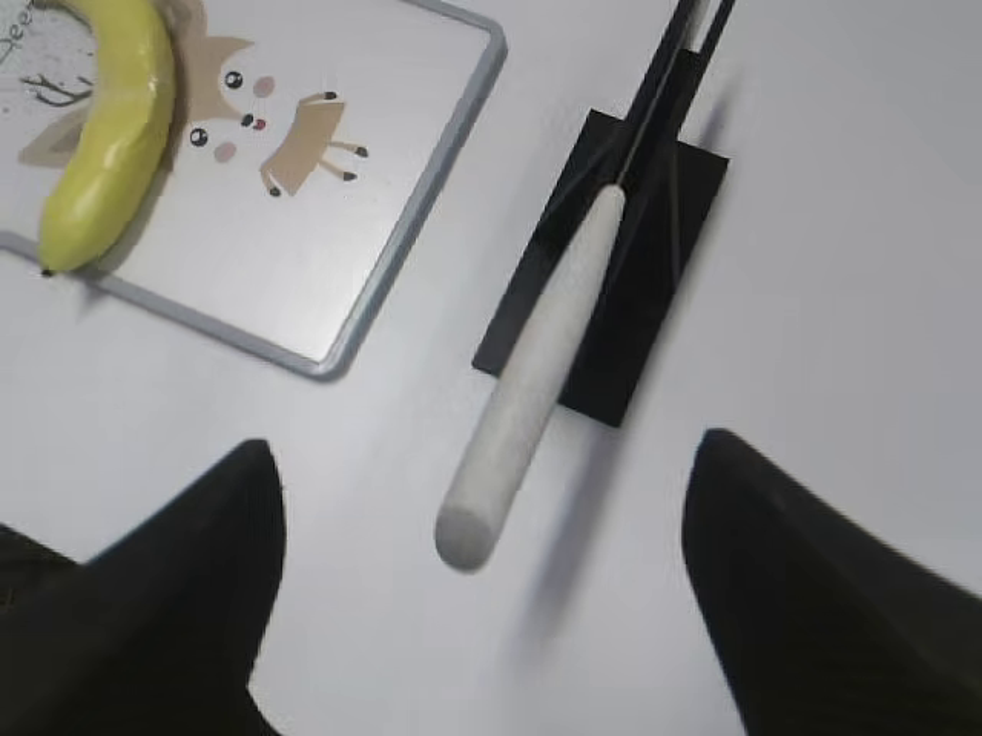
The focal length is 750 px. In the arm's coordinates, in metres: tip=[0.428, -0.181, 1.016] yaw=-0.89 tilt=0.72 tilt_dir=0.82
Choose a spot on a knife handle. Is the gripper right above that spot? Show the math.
Knife handle: at (530, 385)
Where the gripper would land: (541, 537)
Offset right in the image ≈ 0.004 m
Offset up in the image ≈ 0.038 m
Image right, in the arm's axes = (cos(yaw), sin(yaw)) = (cos(-0.89), sin(-0.89)) = (0.629, -0.777)
Image up, in the arm's axes = (-sin(yaw), cos(yaw)) = (0.777, 0.629)
Move = offset right * image right + offset up * image up = 0.004 * (0.629, -0.777) + 0.038 * (0.777, 0.629) = (0.032, 0.021) m
Target = tip + move = (0.428, -0.181) + (0.032, 0.021) = (0.460, -0.160) m
Length of the move = sqrt(0.032^2 + 0.021^2) = 0.038 m
Lined up (within 0.02 m)? 0.038 >= 0.02, so no
